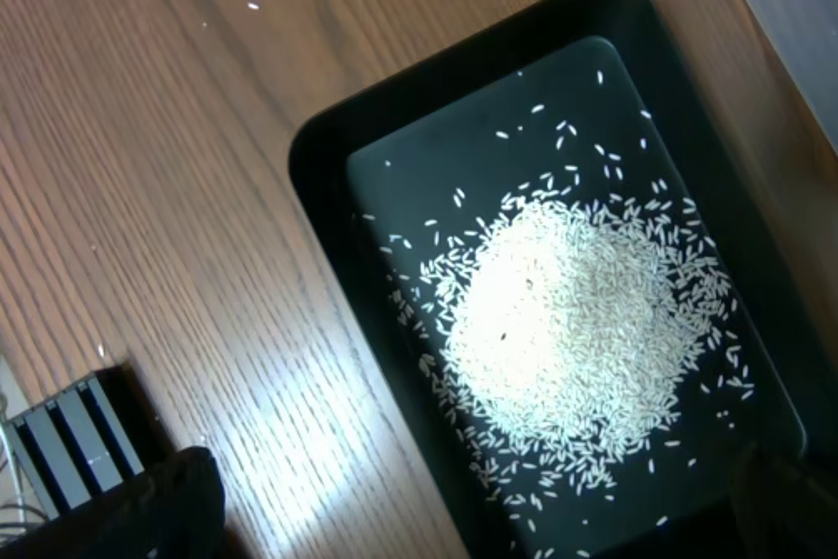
how do i move the hand so it points straight at the black tray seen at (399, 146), left/right and up/down
Options: right by 4 centimetres, up by 1 centimetre | left by 4 centimetres, up by 1 centimetre
left by 4 centimetres, up by 1 centimetre
How far ahead of your fingertips is the black tray, counting only the way the gripper faces?
Options: 22 centimetres | 11 centimetres
22 centimetres
